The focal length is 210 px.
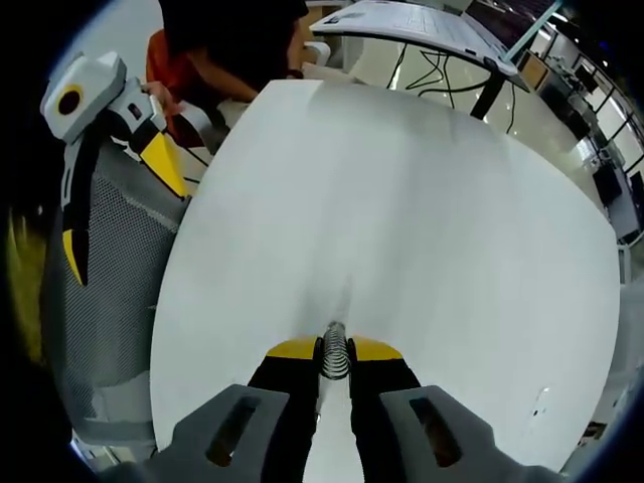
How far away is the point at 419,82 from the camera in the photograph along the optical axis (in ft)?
4.30

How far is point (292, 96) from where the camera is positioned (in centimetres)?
28.9

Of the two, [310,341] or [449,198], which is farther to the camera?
[449,198]

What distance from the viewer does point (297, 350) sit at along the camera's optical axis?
8.8 centimetres

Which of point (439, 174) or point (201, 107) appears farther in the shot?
point (201, 107)

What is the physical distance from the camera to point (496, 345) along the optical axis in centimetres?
17.3

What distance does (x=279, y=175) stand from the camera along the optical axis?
24.0 centimetres

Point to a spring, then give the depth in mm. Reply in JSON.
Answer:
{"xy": [335, 355], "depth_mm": 97}

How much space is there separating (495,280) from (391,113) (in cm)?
27.2

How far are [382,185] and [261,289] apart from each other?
0.569 ft

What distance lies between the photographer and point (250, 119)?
0.910 feet

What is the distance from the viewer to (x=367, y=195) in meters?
0.23

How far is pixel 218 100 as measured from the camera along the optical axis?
1.736ft

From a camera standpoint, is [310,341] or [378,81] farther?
[378,81]

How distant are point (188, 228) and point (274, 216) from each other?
4.67 inches

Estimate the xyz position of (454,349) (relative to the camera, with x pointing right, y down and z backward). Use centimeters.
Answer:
(13.0, 10.9, -17.7)

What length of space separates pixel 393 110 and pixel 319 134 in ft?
0.42

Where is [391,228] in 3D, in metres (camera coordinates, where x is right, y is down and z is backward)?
(0.064, -0.018, -0.216)
